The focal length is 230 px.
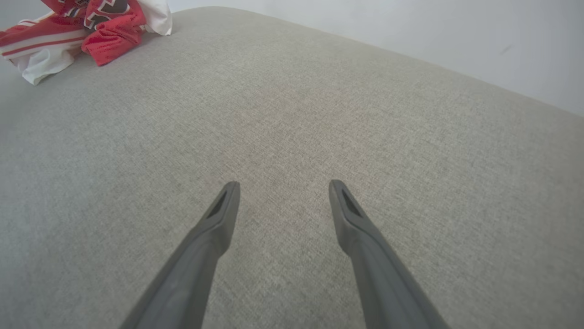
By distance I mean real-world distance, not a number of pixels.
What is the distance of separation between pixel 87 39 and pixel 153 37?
0.082 metres

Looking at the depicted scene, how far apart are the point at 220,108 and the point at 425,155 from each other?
164 millimetres

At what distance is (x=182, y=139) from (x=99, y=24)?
0.241 meters

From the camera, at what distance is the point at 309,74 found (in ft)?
0.728

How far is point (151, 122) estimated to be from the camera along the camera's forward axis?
0.186m

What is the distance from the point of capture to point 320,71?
226mm

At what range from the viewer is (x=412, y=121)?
0.174 metres

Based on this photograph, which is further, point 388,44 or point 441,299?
point 388,44

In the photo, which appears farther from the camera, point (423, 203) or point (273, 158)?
point (273, 158)

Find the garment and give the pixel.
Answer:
(113, 41)

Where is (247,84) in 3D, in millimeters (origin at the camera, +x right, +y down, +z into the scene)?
(-43, -92, 211)

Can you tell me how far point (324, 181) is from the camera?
141mm

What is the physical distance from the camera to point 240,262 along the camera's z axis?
116mm

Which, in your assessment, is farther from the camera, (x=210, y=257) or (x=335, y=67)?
(x=335, y=67)

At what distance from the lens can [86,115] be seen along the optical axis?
0.673 feet

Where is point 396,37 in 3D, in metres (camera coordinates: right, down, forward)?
(0.201, -0.278, 0.422)

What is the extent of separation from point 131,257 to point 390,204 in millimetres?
152

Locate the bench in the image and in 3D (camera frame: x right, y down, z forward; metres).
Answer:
(319, 114), at (0.022, -0.054, 0.180)

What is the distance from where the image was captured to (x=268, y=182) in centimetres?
14.3
